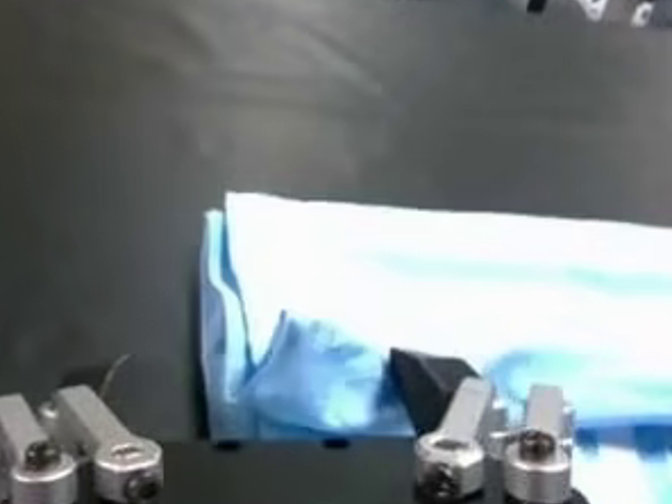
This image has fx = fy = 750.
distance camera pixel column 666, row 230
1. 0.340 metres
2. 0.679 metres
1
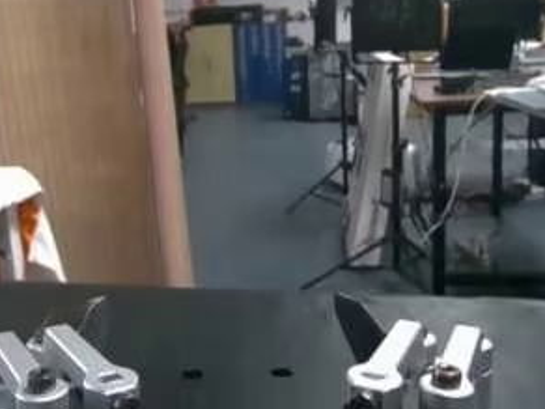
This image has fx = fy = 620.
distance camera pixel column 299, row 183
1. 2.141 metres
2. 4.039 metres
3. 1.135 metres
2
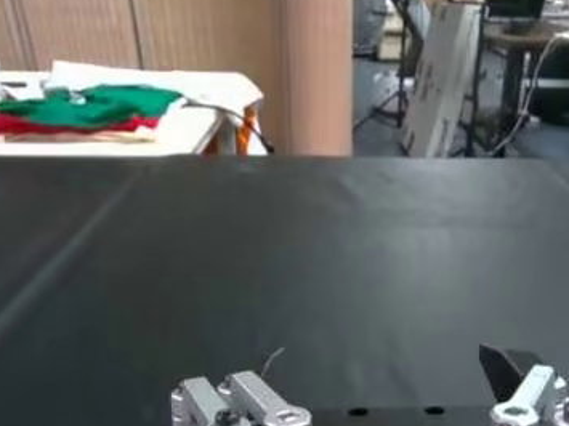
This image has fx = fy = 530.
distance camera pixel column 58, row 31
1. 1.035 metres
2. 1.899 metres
2
